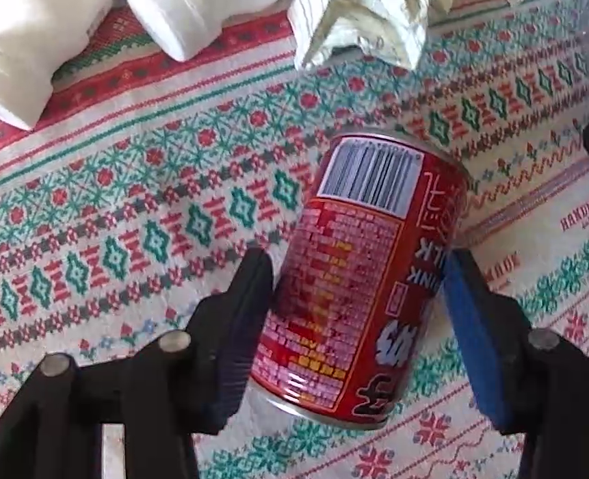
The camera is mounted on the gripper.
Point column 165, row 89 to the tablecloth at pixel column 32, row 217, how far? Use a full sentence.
The actual distance between point column 165, row 89 and the tablecloth at pixel column 32, row 217 is close to 76 mm.
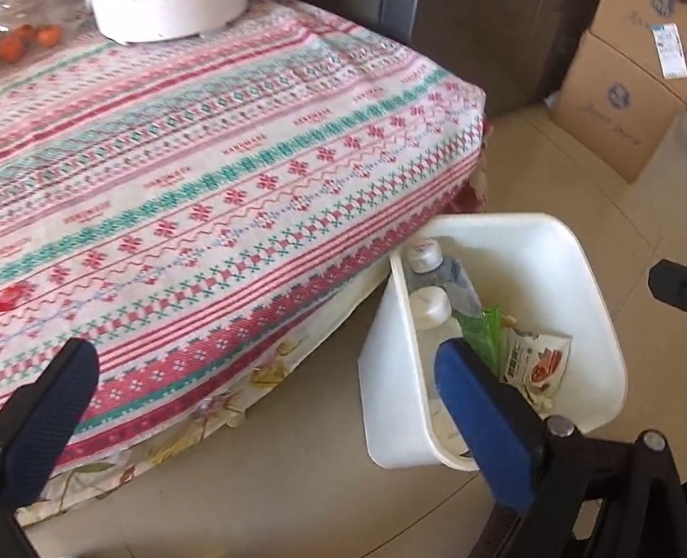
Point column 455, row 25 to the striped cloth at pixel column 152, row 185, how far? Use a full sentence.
The actual distance between point column 455, row 25 and the striped cloth at pixel column 152, row 185 is close to 544 mm.
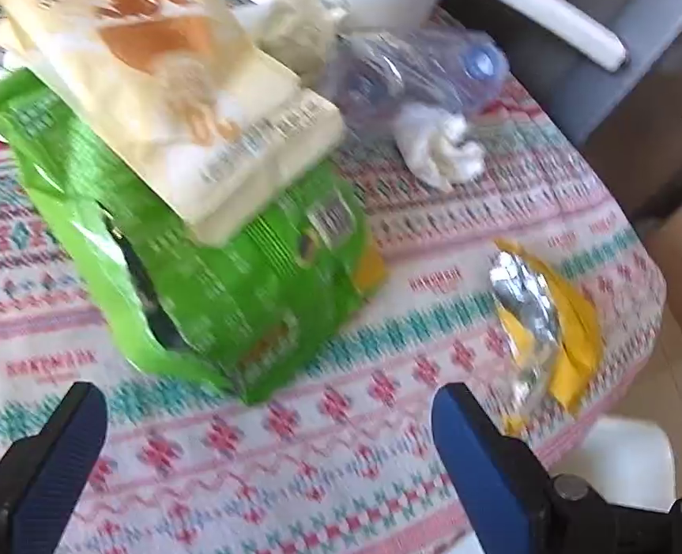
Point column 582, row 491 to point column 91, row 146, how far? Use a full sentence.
The actual distance between point column 582, row 491 and point column 91, row 146 is close to 187 mm.
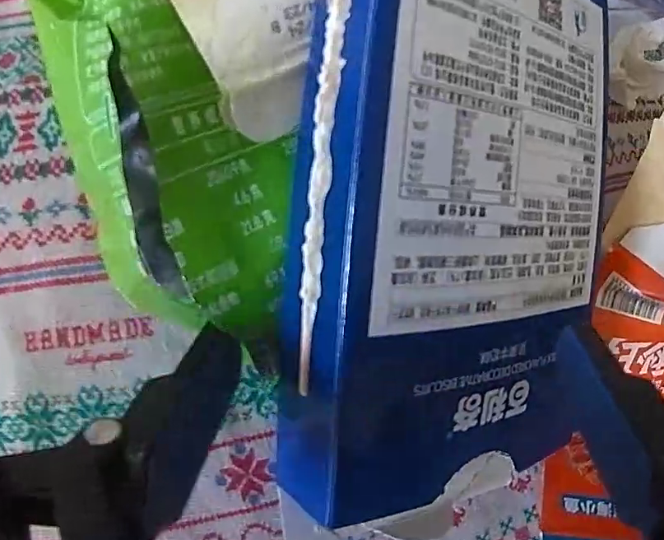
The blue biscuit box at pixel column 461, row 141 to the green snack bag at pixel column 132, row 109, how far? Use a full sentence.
The actual distance between the blue biscuit box at pixel column 461, row 141 and the green snack bag at pixel column 132, row 109 is close to 71 mm.
